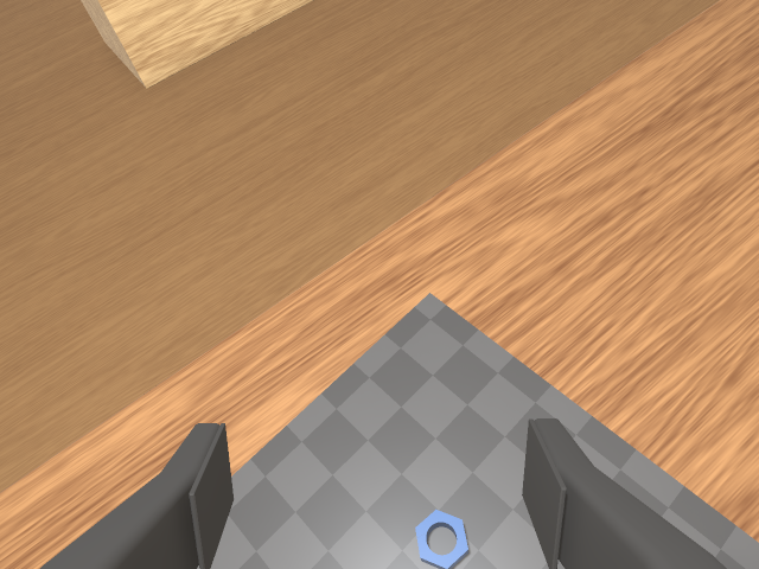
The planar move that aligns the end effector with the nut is 4.8 centimetres to the right and 20.1 centimetres down.
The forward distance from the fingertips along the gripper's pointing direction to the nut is 20.5 centimetres.
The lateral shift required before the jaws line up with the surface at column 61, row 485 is 24.7 centimetres to the left.
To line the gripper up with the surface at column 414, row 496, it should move 2.8 centimetres to the right and 20.3 centimetres down.
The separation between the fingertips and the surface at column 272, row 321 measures 39.7 centimetres.
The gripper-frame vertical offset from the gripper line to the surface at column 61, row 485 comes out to 22.0 centimetres down.
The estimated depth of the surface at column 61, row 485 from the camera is 44.6 centimetres.
